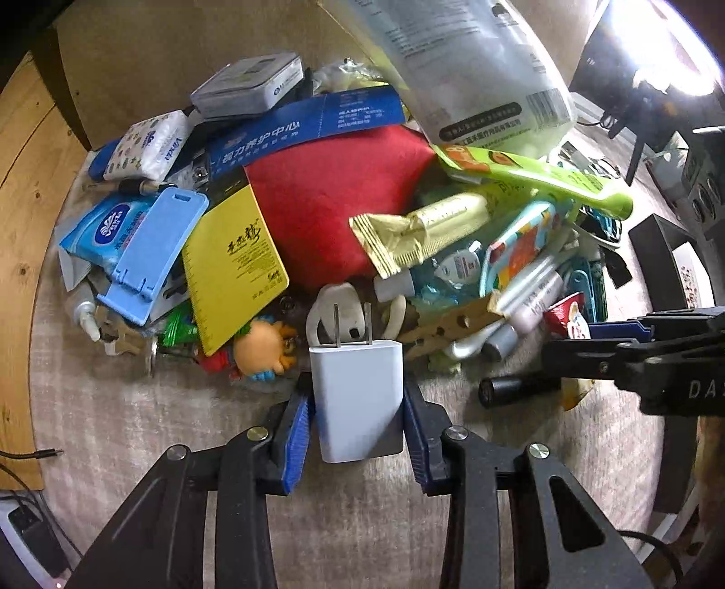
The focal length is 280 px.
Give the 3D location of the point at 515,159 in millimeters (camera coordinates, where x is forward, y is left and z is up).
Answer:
(109, -79, 74)

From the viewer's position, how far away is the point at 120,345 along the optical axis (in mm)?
113

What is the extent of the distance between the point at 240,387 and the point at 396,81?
193 mm

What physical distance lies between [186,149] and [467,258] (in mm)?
191

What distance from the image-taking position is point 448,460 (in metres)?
0.066

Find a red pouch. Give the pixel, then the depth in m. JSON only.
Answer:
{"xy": [331, 199], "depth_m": 0.111}

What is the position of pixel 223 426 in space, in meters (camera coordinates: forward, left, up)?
(0.115, 0.065, -0.057)

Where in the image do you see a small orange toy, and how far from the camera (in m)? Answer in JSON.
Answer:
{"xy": [263, 349], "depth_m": 0.111}

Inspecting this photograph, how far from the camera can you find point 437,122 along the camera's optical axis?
129 millimetres

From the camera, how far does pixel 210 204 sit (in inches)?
4.89

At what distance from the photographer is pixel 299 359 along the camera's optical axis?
123mm

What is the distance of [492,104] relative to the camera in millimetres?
122

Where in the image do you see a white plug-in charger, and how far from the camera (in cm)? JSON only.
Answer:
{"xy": [355, 394], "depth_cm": 9.7}

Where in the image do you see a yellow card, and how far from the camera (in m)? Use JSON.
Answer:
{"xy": [235, 263], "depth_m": 0.111}

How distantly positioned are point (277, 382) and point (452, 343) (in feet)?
0.261

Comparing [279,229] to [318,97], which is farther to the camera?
[318,97]

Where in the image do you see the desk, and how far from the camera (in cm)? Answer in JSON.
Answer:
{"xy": [136, 430], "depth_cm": 10.7}

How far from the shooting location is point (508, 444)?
123 mm

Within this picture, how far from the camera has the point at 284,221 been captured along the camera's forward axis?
113 millimetres

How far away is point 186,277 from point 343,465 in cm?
11.5

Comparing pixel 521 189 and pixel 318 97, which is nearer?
pixel 521 189

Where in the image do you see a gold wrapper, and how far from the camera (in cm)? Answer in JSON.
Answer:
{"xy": [408, 235], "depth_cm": 9.6}
